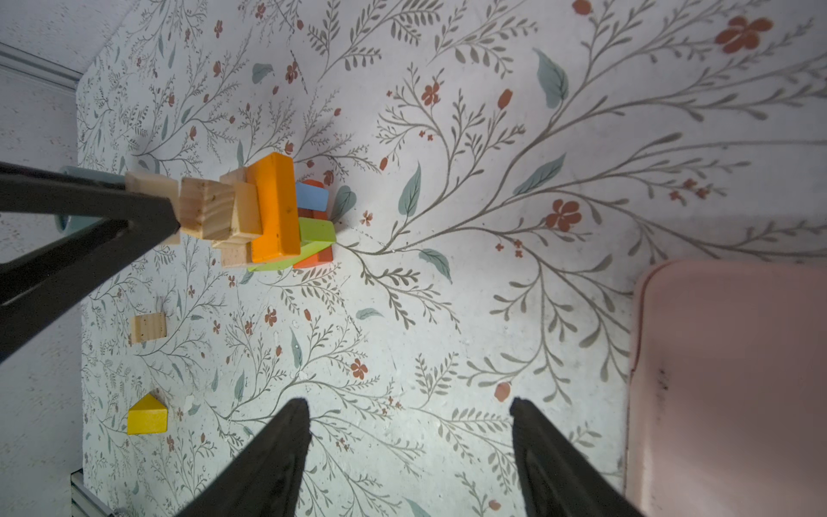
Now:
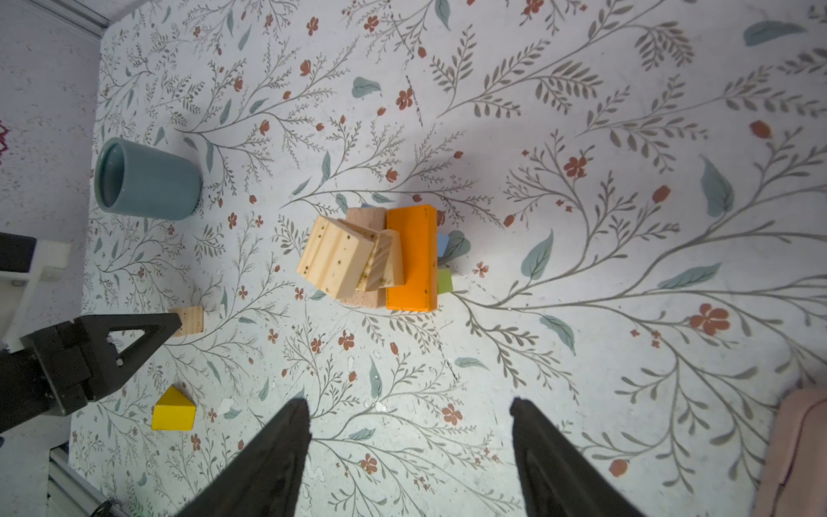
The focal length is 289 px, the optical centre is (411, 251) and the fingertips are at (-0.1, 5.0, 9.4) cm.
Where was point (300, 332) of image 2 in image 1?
[235, 318]
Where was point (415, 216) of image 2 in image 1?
[264, 165]
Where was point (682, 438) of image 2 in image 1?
[554, 347]
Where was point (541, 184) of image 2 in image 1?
[405, 120]
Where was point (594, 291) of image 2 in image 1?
[460, 213]
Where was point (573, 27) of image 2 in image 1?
out of view
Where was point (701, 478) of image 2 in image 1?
[576, 385]
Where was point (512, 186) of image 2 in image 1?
[382, 129]
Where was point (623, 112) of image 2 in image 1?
[463, 27]
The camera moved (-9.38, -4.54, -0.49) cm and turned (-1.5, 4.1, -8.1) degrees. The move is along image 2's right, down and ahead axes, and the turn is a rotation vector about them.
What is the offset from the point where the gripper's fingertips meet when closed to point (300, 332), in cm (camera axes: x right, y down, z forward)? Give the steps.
Same point in image 1: (235, 318)
Lens distortion: small
Corrected for the turn = (235, 318) rotated by (1.5, -4.1, 8.1) degrees = (199, 285)
Parallax in x = 199 − 300 = -101 px
Pixels from centre = 199 − 411 = -212 px
Depth = (focal length × move right − pixels from centre × move ahead) / parallax = (289 × (-9.38) − (-212) × (-0.49)) / (-101) = (-2710.82 − 103.88) / (-101) = -2814.7 / (-101) = 27.9 cm
Right of the camera ≈ -10.7 cm
Down from the camera ≈ 7.3 cm
Offset = (right, down, depth) − fingertips = (-10.7, 7.3, 27.9) − (-0.1, 5.0, 9.4) = (-10.6, 2.3, 18.5) cm
Would closing now pinch that exact spot? no
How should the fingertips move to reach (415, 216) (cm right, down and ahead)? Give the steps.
Same point in image 1: (264, 165)
Lens distortion: small
Corrected for the turn = (264, 165) rotated by (1.5, -4.1, 8.1) degrees = (251, 131)
Parallax in x = 251 − 415 = -164 px
Pixels from centre = 251 − 411 = -160 px
Depth = (focal length × move right − pixels from centre × move ahead) / parallax = (289 × (-9.38) − (-160) × (-0.49)) / (-164) = (-2710.82 − 78.4) / (-164) = -2789.22 / (-164) = 17.0 cm
Right of the camera ≈ 0.3 cm
Down from the camera ≈ -1.9 cm
Offset = (right, down, depth) − fingertips = (0.3, -1.9, 17.0) − (-0.1, 5.0, 9.4) = (0.4, -6.9, 7.6) cm
Would closing now pinch that exact spot? no
